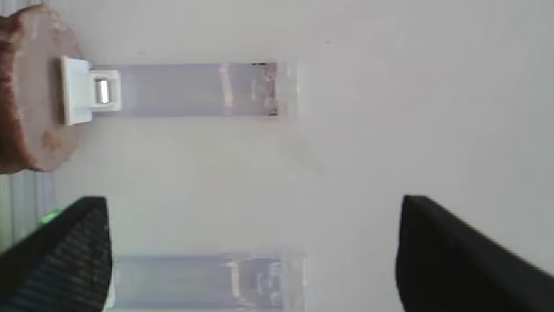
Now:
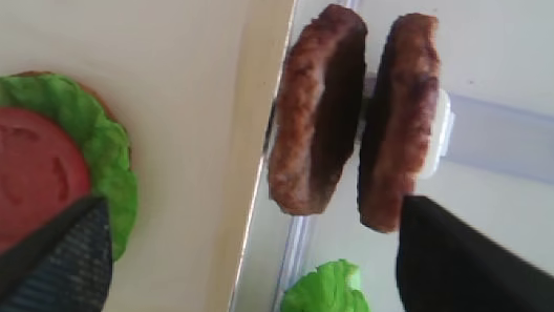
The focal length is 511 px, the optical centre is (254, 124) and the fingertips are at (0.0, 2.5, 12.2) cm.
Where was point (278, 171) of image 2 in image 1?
out of view
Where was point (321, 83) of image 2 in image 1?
out of view
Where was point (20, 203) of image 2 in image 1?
out of view
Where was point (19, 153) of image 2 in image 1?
out of view
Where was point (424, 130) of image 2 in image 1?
[4, 80]
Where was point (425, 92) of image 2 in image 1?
out of view
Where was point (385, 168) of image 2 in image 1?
out of view
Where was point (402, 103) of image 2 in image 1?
out of view
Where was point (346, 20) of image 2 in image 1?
out of view
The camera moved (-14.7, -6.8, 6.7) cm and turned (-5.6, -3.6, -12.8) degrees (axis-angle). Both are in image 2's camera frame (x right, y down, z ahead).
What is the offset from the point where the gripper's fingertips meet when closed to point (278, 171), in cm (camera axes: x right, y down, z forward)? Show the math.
Match in image 1: out of view, so can't triangulate
Estimated depth ≈ 19.0 cm
Right of the camera = (x - centre x) · depth / focal length = (278 - 254) · 19.0 / 511 = 0.9 cm
Down from the camera = (y - centre y) · depth / focal length = (171 - 124) · 19.0 / 511 = 1.7 cm
Offset = (right, down, depth) - fingertips = (0.9, 1.7, 19.0) - (0.0, 2.5, 12.2) = (0.9, -0.8, 6.8) cm
Between the fingers? no
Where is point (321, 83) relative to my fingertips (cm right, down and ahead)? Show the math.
Match in image 1: out of view, so can't triangulate
Estimated depth ≈ 18.1 cm
Right of the camera = (x - centre x) · depth / focal length = (321 - 254) · 18.1 / 511 = 2.4 cm
Down from the camera = (y - centre y) · depth / focal length = (83 - 124) · 18.1 / 511 = -1.5 cm
Offset = (right, down, depth) - fingertips = (2.4, -1.5, 18.1) - (0.0, 2.5, 12.2) = (2.4, -4.0, 5.9) cm
Between the fingers? no
